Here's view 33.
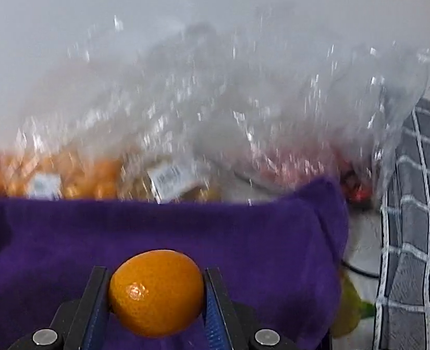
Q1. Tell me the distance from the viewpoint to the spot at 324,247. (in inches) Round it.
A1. about 9 inches

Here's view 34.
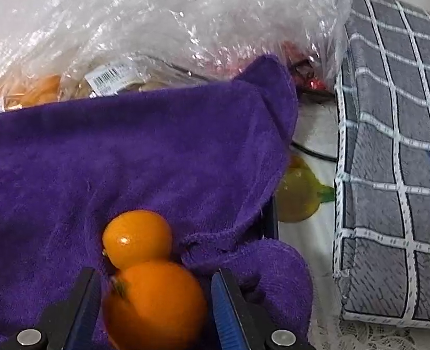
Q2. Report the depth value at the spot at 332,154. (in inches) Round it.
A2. about 9 inches

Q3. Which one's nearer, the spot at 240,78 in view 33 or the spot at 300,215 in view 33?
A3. the spot at 300,215 in view 33

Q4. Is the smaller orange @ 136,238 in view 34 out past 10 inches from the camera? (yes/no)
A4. no

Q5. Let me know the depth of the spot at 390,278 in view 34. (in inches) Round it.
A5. about 5 inches

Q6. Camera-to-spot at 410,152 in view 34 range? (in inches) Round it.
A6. about 7 inches

